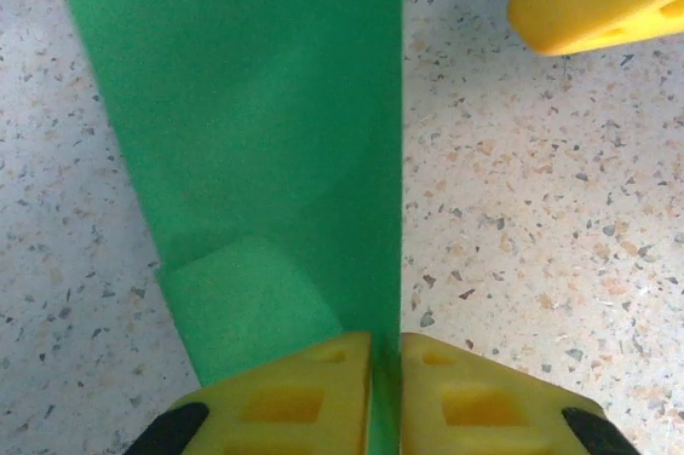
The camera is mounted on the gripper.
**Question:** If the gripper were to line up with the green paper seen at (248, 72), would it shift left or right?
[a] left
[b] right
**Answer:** a

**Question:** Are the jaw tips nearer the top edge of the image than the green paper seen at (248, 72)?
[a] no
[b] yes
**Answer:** a

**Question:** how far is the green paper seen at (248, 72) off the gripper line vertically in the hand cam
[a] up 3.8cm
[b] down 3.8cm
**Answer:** a

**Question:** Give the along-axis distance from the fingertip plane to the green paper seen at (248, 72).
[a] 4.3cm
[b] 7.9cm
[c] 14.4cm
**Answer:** b

